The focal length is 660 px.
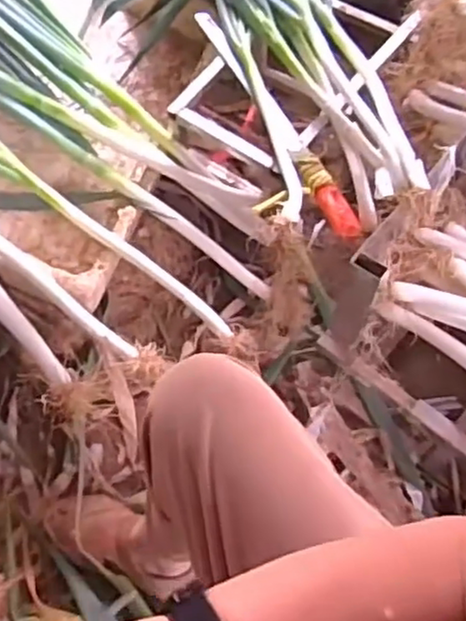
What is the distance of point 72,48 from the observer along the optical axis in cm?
95.0

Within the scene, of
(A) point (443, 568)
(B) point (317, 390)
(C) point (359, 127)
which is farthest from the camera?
(B) point (317, 390)

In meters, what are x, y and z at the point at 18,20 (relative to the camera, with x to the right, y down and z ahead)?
(-0.319, -0.434, 0.935)

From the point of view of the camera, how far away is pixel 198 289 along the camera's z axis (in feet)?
3.503

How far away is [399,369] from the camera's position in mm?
1021

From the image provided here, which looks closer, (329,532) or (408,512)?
(329,532)

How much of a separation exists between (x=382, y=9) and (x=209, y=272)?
0.615 meters

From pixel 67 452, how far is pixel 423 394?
1.724ft

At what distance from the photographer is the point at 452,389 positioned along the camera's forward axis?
3.167 feet

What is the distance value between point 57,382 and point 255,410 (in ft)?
1.402

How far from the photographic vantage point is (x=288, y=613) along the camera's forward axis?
0.321m

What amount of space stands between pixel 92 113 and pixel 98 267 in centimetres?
23.6

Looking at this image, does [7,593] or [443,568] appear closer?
[443,568]

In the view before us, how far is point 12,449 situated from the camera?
996 millimetres

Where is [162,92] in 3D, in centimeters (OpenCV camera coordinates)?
(-11.9, -36.9, 107.9)

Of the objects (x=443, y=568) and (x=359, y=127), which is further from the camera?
(x=359, y=127)

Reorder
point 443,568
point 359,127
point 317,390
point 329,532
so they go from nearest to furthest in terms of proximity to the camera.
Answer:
point 443,568 → point 329,532 → point 359,127 → point 317,390

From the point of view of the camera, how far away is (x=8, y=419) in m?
1.020

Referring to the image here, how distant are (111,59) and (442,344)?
2.264 ft

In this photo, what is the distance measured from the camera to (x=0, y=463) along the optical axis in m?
0.979

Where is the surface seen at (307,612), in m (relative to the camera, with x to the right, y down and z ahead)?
(0.033, 0.135, 0.322)

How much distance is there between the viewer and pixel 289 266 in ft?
3.382

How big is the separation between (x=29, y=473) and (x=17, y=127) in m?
0.515
